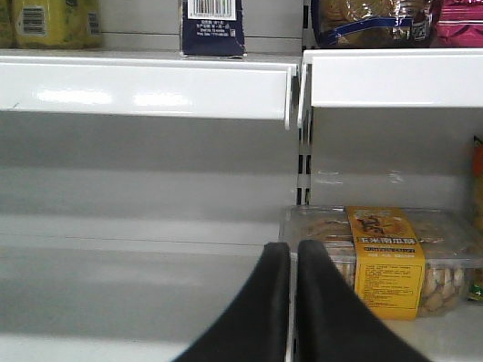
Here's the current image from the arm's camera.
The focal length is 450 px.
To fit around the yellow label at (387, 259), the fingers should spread seventy-four millimetres.
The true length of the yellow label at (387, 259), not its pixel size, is one hundred forty-one millimetres.
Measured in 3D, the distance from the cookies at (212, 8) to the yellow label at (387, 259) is three hundred fourteen millimetres.
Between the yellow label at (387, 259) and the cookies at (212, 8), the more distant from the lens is the yellow label.
